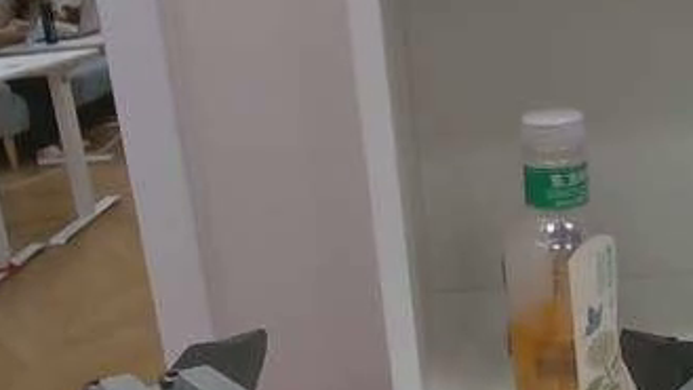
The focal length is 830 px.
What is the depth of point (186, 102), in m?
0.737
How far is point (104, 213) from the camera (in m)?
3.656
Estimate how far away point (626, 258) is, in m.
0.749
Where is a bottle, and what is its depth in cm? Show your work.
Pixel: (557, 264)
Opposite edges: (503, 268), (612, 260)
Apparent span = sqrt((612 - 503)^2 + (268 - 260)^2) = 109 px
Actual span ≈ 7.0 cm
Distance from the camera = focal length * actual span / apparent span = 830 * 7.0 / 109 = 53.3 cm
